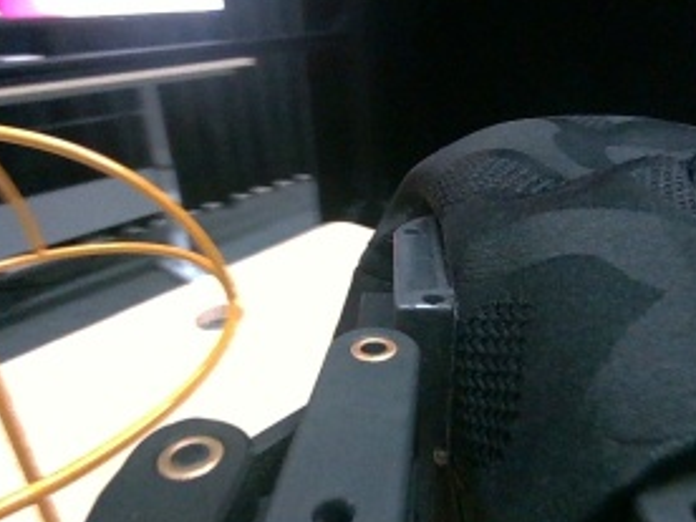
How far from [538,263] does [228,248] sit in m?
2.109

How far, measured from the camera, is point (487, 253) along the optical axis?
8.5 centimetres

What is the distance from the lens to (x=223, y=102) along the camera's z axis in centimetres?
229.6

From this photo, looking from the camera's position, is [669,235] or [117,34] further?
[117,34]

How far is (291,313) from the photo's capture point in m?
0.542

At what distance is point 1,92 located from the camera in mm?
1115

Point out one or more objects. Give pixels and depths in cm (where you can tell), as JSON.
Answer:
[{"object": "wire stand", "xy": [51, 321]}, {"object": "cap", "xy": [619, 321], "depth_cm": 6.7}]

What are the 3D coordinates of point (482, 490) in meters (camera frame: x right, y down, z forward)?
(0.018, 0.030, 0.072)

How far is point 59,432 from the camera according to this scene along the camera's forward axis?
0.421m

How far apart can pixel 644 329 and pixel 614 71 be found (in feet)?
3.386

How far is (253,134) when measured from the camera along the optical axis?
2.431 meters

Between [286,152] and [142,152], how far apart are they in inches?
32.07

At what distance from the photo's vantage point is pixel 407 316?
0.080 meters

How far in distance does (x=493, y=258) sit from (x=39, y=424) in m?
0.446

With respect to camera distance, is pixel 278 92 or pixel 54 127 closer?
pixel 54 127

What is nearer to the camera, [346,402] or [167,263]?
[346,402]

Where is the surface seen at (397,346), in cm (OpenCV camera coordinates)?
(0.7, 1.1, 7.3)

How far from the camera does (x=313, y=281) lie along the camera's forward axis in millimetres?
599
